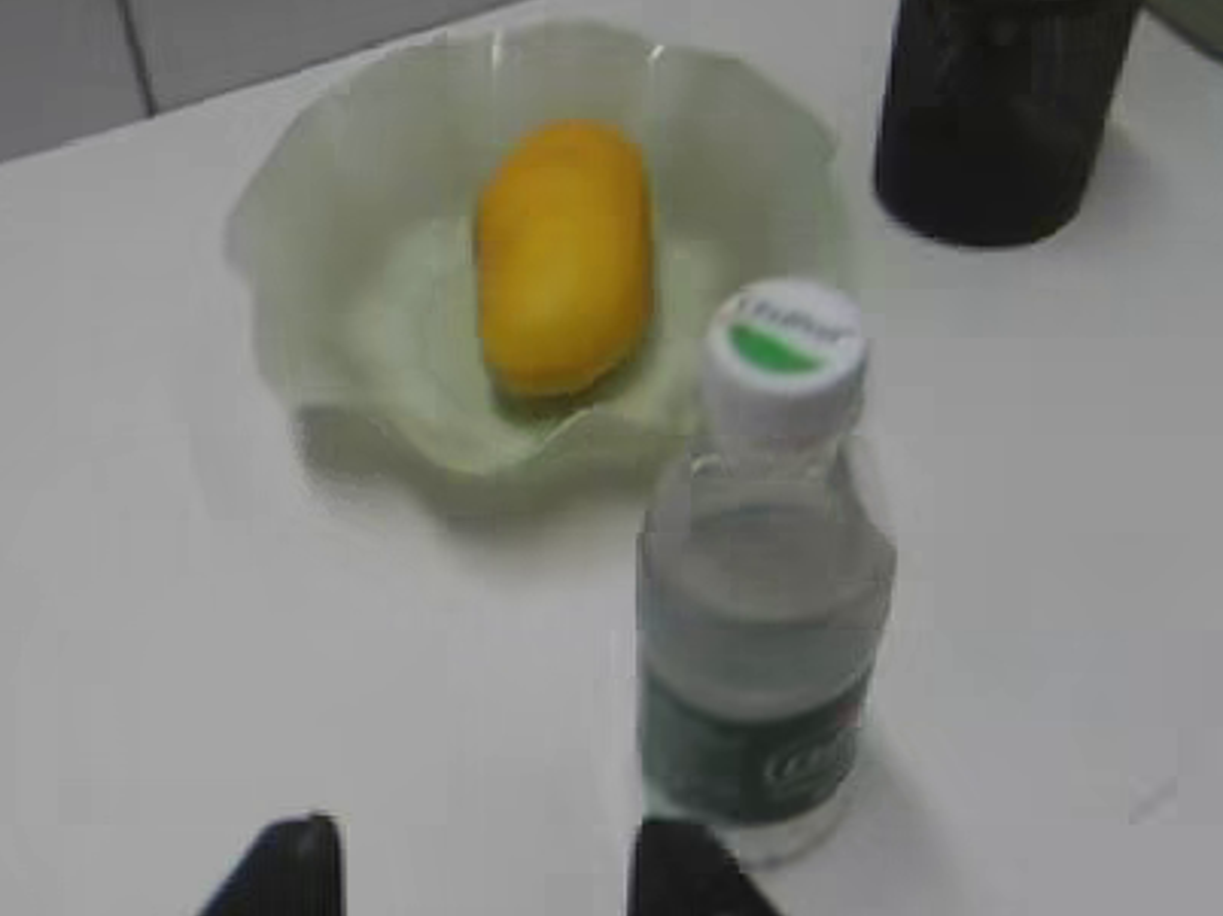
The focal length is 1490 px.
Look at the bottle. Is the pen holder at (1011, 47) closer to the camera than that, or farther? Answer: farther
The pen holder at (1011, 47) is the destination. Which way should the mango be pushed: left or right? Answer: right
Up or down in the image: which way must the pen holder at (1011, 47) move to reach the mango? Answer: down
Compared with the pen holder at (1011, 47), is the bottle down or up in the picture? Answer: down
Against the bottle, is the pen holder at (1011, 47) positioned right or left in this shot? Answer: right
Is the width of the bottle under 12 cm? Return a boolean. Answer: true
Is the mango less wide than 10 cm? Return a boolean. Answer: true
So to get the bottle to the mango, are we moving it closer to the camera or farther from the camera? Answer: farther
